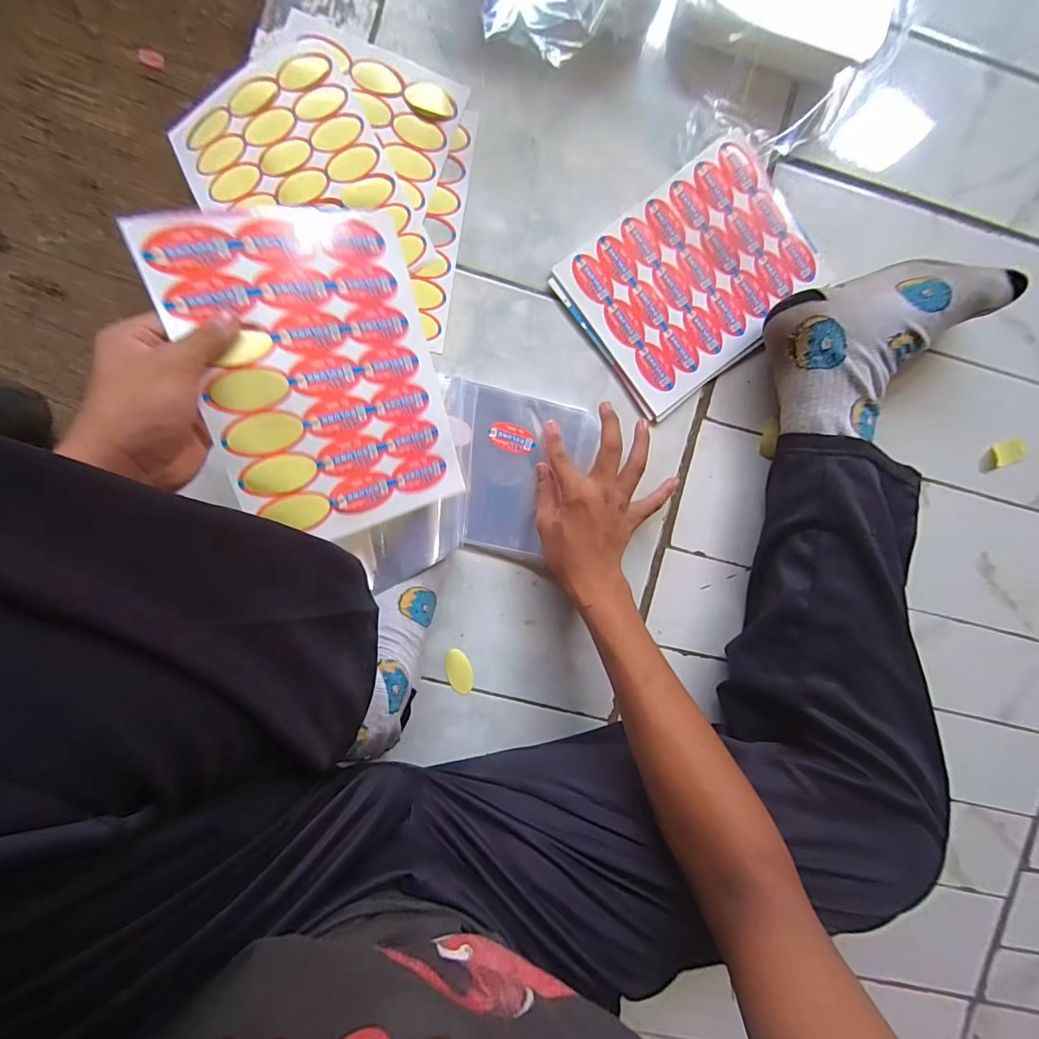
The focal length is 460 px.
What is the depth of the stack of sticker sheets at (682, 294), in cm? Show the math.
Edges: (598, 347), (786, 203)
Actual span ≈ 23.7 cm
Apparent span = √((786 - 598)² + (347 - 203)²) = 237 px
Depth = focal length · actual span / apparent span = 460 · 23.7 / 237 = 46.0 cm
